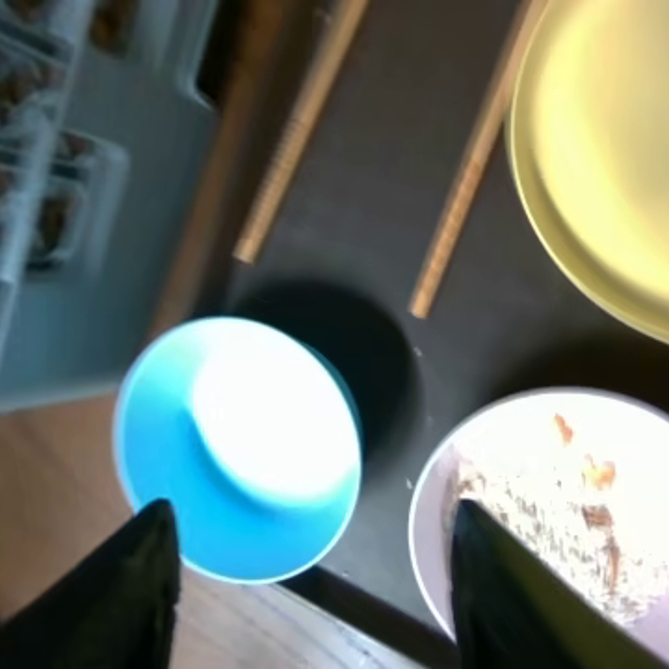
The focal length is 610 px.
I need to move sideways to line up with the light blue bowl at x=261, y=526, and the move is 0.9 in to the left.
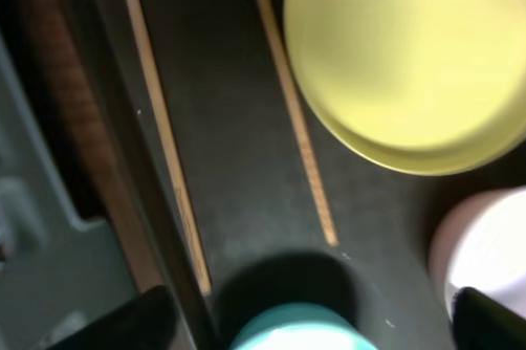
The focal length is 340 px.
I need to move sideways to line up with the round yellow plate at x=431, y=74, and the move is 3.2 in to the right.
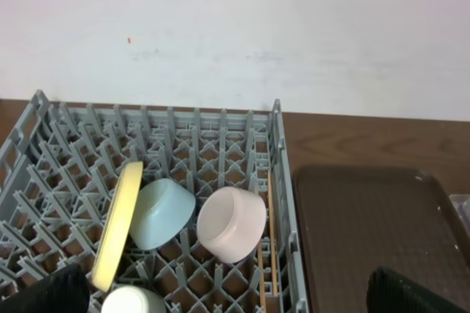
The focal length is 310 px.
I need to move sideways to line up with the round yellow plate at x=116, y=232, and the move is 4.9 in to the left.
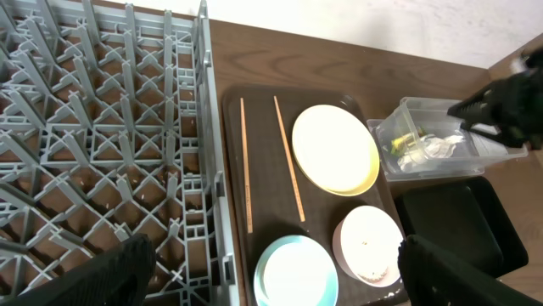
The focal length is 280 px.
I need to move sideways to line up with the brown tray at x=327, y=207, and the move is 3.6 in to the right.
